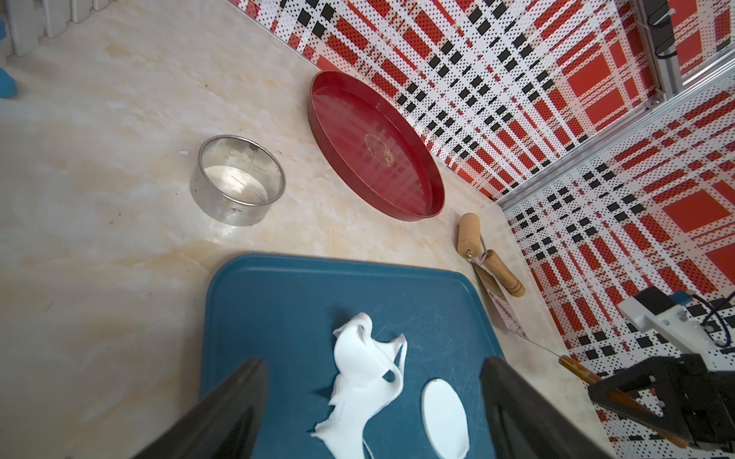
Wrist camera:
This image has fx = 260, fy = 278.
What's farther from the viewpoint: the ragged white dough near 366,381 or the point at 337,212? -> the point at 337,212
